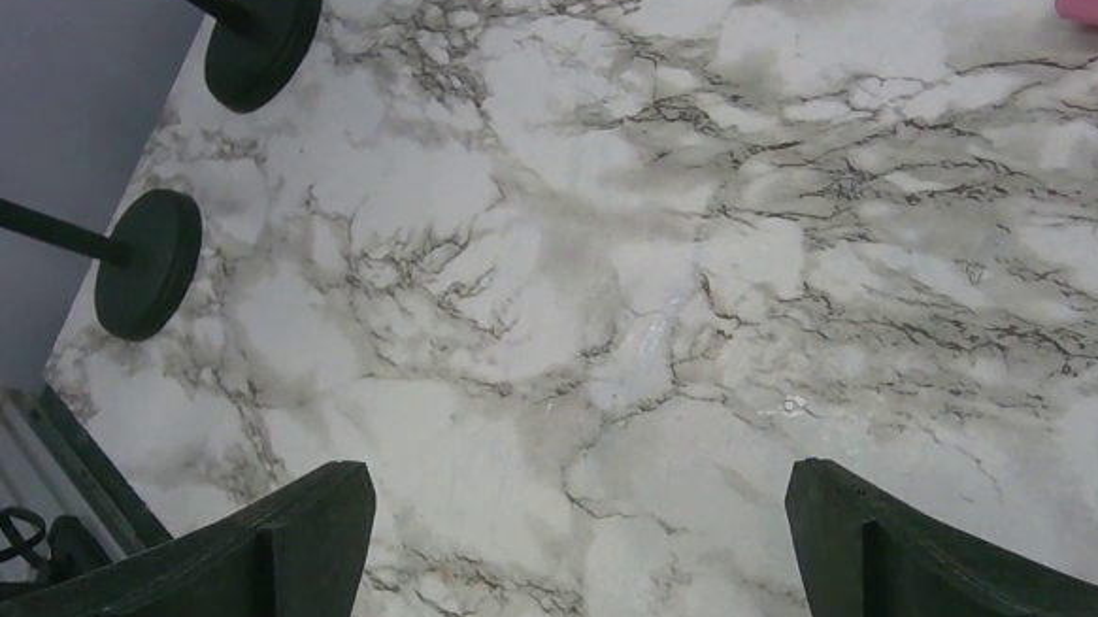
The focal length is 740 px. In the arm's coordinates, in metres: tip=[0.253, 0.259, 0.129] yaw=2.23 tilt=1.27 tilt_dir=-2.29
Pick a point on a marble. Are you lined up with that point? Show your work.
Marble: pixel (610, 223)
Going straight down, the gripper lands at: (775, 541)
Gap right in the image ≈ -0.058 m
Gap up in the image ≈ 0.135 m
Image right, in the arm's axes = (cos(yaw), sin(yaw)) = (cos(2.23), sin(2.23)) = (-0.612, 0.790)
Image up, in the arm's axes = (-sin(yaw), cos(yaw)) = (-0.790, -0.612)
Move = gap right × image right + gap up × image up = -0.058 × (-0.612, 0.790) + 0.135 × (-0.790, -0.612) = (-0.071, -0.128) m
New position = tip + move = (0.253, 0.259) + (-0.071, -0.128) = (0.182, 0.131) m
Distance to move = √((-0.071)² + (-0.128)²) = 0.146 m
Lined up (within 0.02 m)? 0.146 ≥ 0.02, so no
